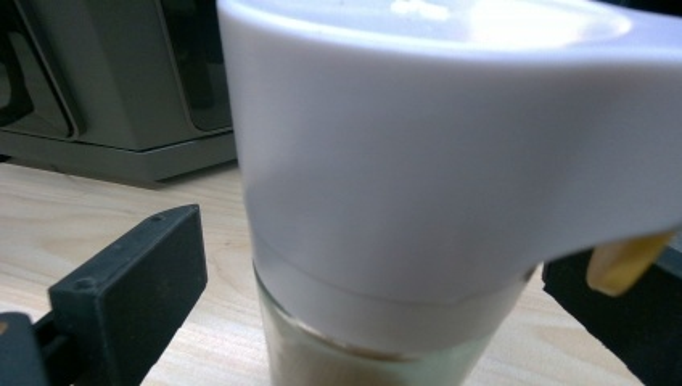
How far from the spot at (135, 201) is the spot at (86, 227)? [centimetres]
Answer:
2.6 cm.
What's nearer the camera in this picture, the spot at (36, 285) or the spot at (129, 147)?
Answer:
The spot at (36, 285).
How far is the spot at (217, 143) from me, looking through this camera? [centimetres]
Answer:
20.7 cm.
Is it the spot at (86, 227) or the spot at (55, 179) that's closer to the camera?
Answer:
The spot at (86, 227).
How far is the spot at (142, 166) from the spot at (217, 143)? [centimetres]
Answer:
4.2 cm.
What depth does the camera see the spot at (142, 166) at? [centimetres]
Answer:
18.5 cm.
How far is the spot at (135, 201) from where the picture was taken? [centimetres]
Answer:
18.8 cm.
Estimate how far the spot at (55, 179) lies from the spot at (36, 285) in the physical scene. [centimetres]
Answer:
8.3 cm.
